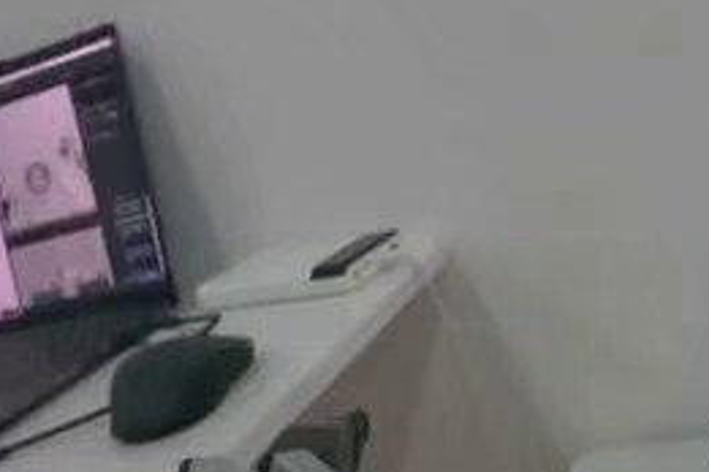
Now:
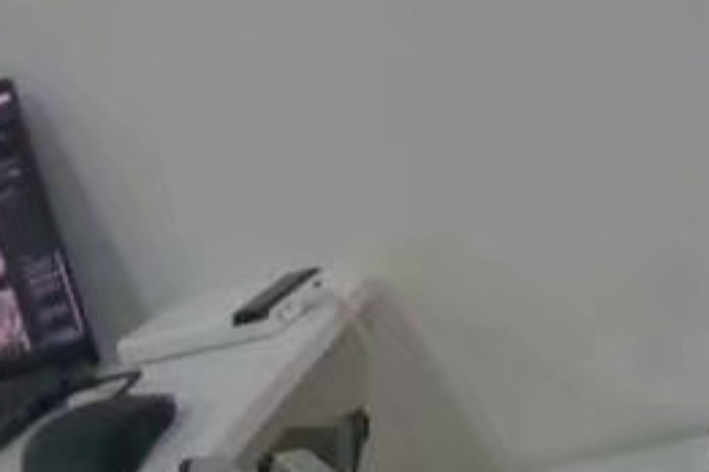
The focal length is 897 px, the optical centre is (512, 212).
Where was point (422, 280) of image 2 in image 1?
[497, 251]
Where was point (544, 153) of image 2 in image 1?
[630, 133]
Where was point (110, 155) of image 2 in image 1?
[203, 105]
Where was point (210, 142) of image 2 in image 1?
[301, 99]
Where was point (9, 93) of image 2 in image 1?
[112, 37]
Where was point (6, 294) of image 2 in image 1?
[95, 231]
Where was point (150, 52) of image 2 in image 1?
[250, 7]
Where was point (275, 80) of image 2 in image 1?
[369, 42]
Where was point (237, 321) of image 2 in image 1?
[316, 275]
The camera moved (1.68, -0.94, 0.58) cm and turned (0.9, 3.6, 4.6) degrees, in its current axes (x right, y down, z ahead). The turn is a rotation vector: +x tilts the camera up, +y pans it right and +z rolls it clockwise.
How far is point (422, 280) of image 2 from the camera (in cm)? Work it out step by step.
In image 1: (497, 251)
Lens distortion: small
Corrected for the turn = (497, 251) rotated by (-0.9, -3.6, -4.6) degrees = (444, 269)
Disparity in x = 444 − 422 = 22 px
Pixels from centre = 444 − 512 = -68 px
Depth = (focal length × move right − pixels from centre × move ahead) ÷ disparity = (897 × 1.68 − (-68) × 0.58) ÷ 22 = (1506.96 − (-39.44)) ÷ 22 = 1546.4 ÷ 22 = 70.3 cm
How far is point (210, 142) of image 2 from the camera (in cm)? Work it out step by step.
In image 1: (301, 99)
Lens distortion: small
Corrected for the turn = (301, 99) rotated by (-0.9, -3.6, -4.6) degrees = (233, 131)
Disparity in x = 233 − 210 = 23 px
Pixels from centre = 233 − 512 = -279 px
Depth = (focal length × move right − pixels from centre × move ahead) ÷ disparity = (897 × 1.68 − (-279) × 0.58) ÷ 23 = (1506.96 − (-161.82)) ÷ 23 = 1668.78 ÷ 23 = 72.6 cm
